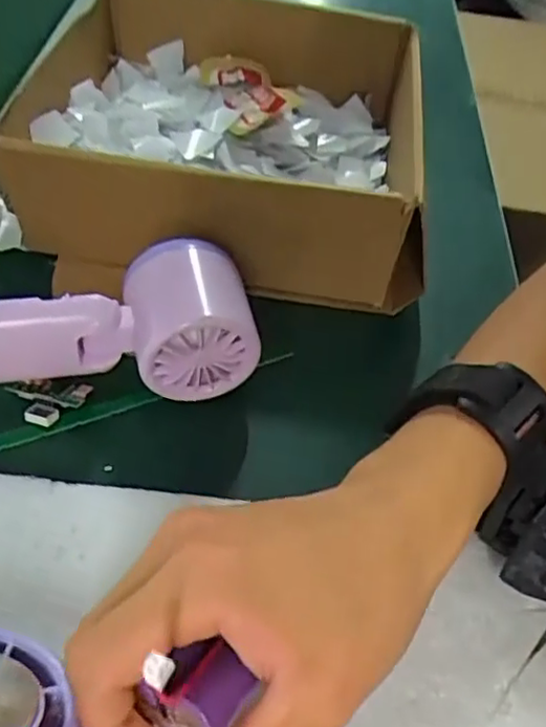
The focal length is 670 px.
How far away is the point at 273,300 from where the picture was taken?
37.2 centimetres

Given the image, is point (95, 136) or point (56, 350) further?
point (95, 136)

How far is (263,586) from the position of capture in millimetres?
182

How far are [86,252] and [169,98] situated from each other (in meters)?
0.13

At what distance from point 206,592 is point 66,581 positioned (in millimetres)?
97

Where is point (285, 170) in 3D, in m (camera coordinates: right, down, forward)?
(0.008, -0.118, 0.417)

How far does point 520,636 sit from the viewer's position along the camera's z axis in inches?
10.05

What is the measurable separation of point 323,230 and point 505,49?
565 millimetres

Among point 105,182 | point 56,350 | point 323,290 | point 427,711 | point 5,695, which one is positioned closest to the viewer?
point 5,695

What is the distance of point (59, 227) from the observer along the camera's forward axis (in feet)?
1.17

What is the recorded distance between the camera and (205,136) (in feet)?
1.33

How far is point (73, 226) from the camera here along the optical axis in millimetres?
352

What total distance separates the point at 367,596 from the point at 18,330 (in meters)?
0.18

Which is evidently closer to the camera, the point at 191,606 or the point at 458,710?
the point at 191,606

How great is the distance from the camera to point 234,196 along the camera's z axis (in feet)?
1.05

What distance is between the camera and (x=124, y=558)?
0.26m

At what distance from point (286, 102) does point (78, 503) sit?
0.937ft

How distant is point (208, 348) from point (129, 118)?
7.52 inches

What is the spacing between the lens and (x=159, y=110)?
42.2 cm

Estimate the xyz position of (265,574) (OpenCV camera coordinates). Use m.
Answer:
(-0.002, 0.058, 0.184)

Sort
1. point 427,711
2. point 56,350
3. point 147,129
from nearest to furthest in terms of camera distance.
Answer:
point 427,711 → point 56,350 → point 147,129

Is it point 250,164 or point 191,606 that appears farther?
point 250,164

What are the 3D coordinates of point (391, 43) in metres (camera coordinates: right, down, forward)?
(0.078, -0.210, 0.450)
